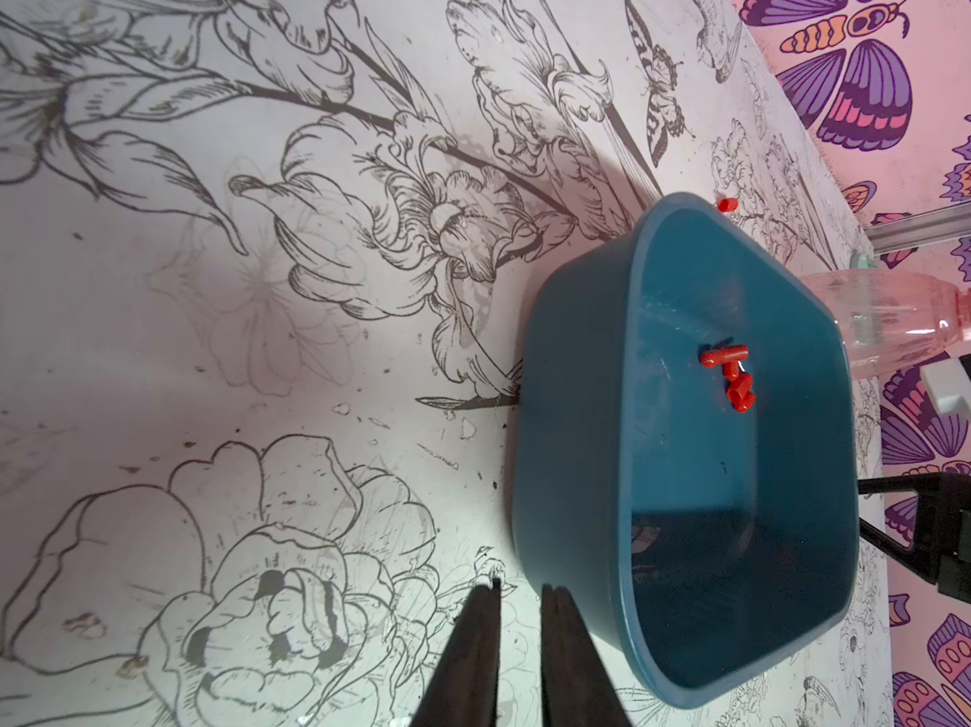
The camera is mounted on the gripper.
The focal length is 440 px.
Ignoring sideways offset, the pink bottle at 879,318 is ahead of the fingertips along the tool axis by 23.7 centimeters.
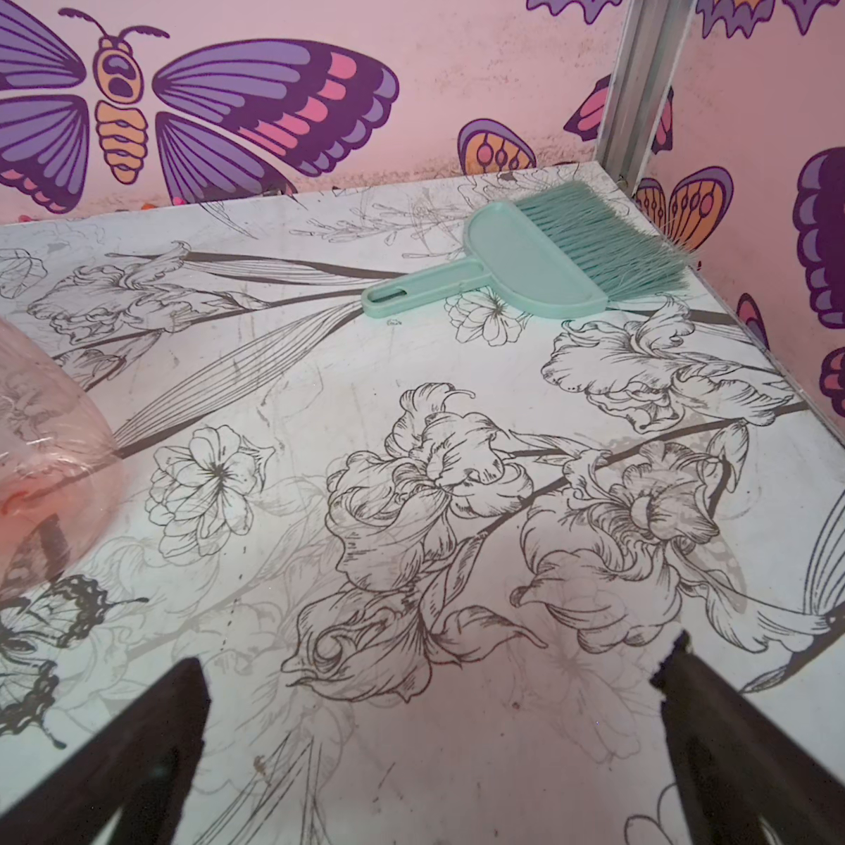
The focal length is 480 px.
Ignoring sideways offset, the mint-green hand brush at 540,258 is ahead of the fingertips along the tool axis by 25.0 centimeters.
